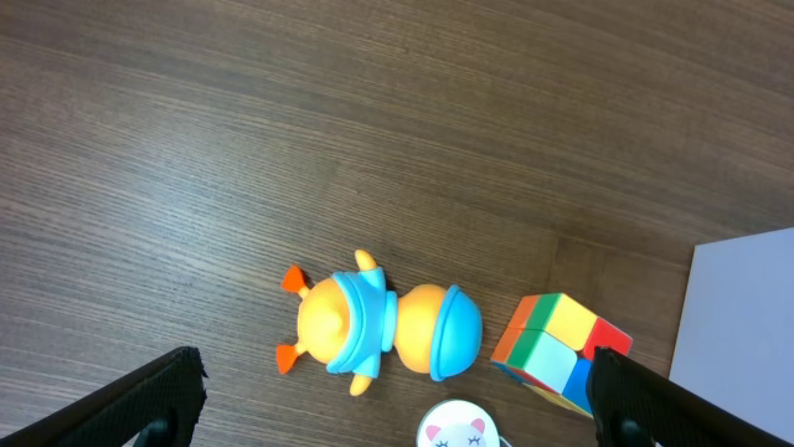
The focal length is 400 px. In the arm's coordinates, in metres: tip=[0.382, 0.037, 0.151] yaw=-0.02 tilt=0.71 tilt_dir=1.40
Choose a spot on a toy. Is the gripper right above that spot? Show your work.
Toy: at (356, 322)
Where the gripper would land: (364, 343)
Offset right in the picture ≈ -0.005 m
Offset up in the picture ≈ 0.011 m
Picture right, in the arm's axes = (cos(yaw), sin(yaw)) = (cos(-0.02), sin(-0.02)) = (1.000, -0.020)
Picture up, in the arm's axes = (-sin(yaw), cos(yaw)) = (0.020, 1.000)
Move = offset right × picture right + offset up × picture up = -0.005 × (1.000, -0.020) + 0.011 × (0.020, 1.000) = (-0.005, 0.011) m
Goal = tip + move = (0.382, 0.037) + (-0.005, 0.011) = (0.377, 0.048) m
Length of the move = √((-0.005)² + 0.011²) = 0.012 m
Lined up (within 0.02 m)? 0.012 < 0.02, so yes
